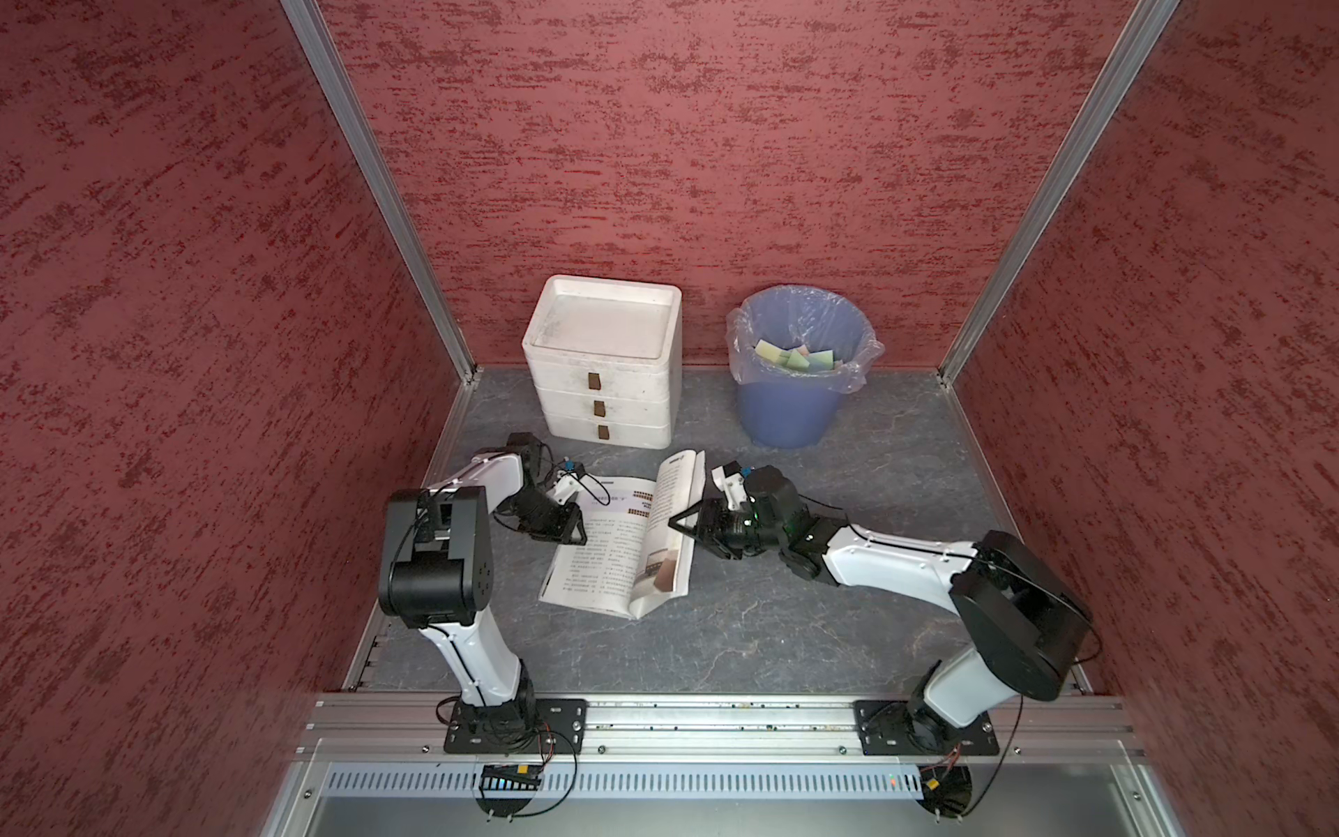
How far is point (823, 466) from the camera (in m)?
1.069
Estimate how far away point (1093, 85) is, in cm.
79.5
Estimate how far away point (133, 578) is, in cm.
51.3
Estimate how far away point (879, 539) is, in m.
0.593
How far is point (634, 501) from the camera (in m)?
0.973
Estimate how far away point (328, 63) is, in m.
0.753
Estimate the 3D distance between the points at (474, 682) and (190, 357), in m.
0.491
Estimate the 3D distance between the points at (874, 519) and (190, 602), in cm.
101.9
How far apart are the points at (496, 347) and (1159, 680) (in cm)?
135.2
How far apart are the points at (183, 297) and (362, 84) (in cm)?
45.6
